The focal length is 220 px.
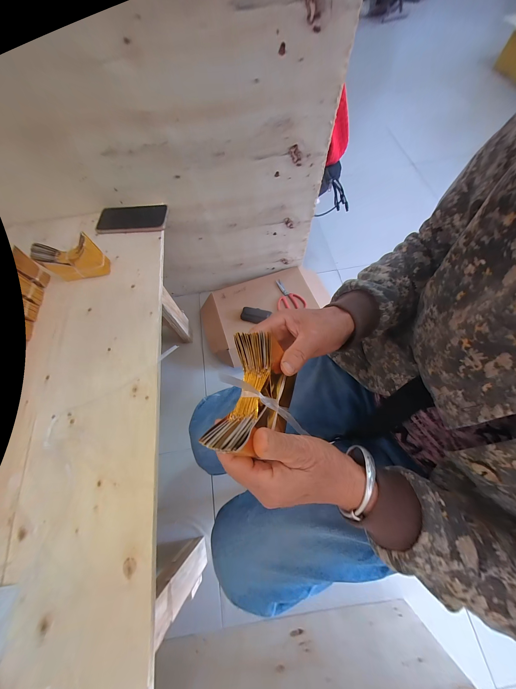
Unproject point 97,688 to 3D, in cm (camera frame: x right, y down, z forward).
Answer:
(-17.7, 37.8, 24.3)

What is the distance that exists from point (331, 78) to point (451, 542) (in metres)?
0.669

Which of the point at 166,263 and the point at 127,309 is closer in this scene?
the point at 127,309

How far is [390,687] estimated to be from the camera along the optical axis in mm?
377

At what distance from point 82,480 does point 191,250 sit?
2.085 feet

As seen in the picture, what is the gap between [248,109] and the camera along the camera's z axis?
39.5cm

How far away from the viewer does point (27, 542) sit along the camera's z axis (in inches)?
11.70

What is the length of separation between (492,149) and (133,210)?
63.8cm

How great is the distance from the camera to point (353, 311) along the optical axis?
254 millimetres

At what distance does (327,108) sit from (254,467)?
24.99 inches

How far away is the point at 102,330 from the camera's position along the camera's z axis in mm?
418

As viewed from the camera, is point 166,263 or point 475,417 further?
point 166,263

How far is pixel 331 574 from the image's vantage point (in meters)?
0.274

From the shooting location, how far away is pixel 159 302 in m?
0.438

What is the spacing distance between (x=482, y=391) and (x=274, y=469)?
0.578 feet

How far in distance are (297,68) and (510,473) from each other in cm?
61.6

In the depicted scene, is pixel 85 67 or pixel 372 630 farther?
pixel 372 630

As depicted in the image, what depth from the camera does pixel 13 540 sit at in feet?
0.979

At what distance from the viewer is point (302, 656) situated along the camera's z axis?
448mm

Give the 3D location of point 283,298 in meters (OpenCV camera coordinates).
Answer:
(0.091, -0.168, 0.805)

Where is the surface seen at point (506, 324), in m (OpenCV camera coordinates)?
(0.181, -0.015, 0.161)

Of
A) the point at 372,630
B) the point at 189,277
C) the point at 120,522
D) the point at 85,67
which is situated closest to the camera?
the point at 120,522

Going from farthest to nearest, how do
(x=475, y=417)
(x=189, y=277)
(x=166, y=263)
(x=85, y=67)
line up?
(x=189, y=277) → (x=166, y=263) → (x=85, y=67) → (x=475, y=417)
